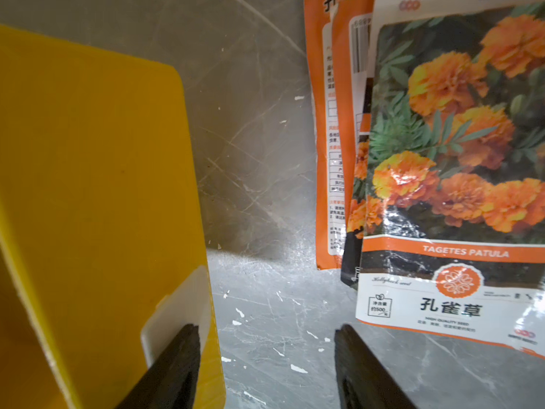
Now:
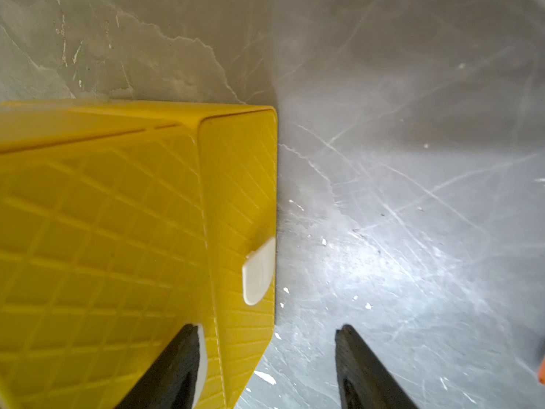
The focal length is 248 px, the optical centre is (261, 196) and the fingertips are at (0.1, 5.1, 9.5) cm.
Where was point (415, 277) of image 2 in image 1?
[239, 211]
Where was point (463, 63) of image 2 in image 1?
[223, 48]
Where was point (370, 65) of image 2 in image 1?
[172, 53]
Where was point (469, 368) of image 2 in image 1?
[289, 277]
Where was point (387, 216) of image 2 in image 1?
[211, 167]
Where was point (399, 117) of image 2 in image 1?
[199, 89]
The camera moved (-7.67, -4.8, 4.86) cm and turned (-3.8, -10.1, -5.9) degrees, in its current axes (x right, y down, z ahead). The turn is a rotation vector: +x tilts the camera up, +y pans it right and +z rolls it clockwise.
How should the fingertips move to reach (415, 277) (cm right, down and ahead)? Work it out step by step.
Match in image 1: (239, 211)
Lens distortion: small
With the camera's turn undone = (239, 211) rotated by (3.8, 10.1, 5.9) degrees = (282, 194)
Shift in x = 282 - 415 = -133 px
Pixels from centre = 282 - 261 = 21 px
Depth = (focal length · move right - pixels from centre · move ahead) / shift = (248 · (-7.67) - 21 · 4.86) / (-133) = (-1902.16 - 102.06) / (-133) = -2004.22 / (-133) = 15.1 cm
Right of the camera ≈ 9.4 cm
Down from the camera ≈ 4.5 cm
Offset = (right, down, depth) - fingertips = (9.4, 4.5, 15.1) - (0.1, 5.1, 9.5) = (9.3, -0.6, 5.6) cm
Between the fingers? no
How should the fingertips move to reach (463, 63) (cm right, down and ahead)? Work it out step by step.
Match in image 1: (223, 48)
Lens distortion: small
With the camera's turn undone = (223, 48) rotated by (3.8, 10.1, 5.9) degrees = (283, 25)
Shift in x = 283 - 463 = -180 px
Pixels from centre = 283 - 261 = 22 px
Depth = (focal length · move right - pixels from centre · move ahead) / shift = (248 · (-7.67) - 22 · 4.86) / (-180) = (-1902.16 - 106.92) / (-180) = -2009.08 / (-180) = 11.2 cm
Right of the camera ≈ 9.1 cm
Down from the camera ≈ -5.6 cm
Offset = (right, down, depth) - fingertips = (9.1, -5.6, 11.2) - (0.1, 5.1, 9.5) = (9.0, -10.7, 1.7) cm
Between the fingers? no
